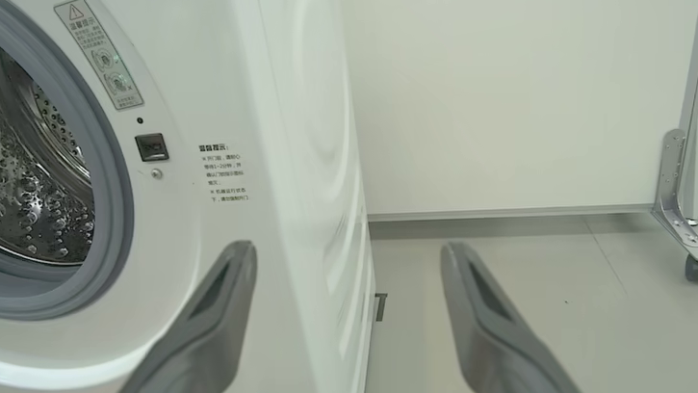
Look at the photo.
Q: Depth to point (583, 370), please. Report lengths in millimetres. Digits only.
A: 676
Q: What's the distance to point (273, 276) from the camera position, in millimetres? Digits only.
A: 361
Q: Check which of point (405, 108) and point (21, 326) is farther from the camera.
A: point (405, 108)
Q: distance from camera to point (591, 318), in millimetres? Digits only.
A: 777
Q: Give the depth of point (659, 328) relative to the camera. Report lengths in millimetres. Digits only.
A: 735
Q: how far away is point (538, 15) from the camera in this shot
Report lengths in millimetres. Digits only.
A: 836
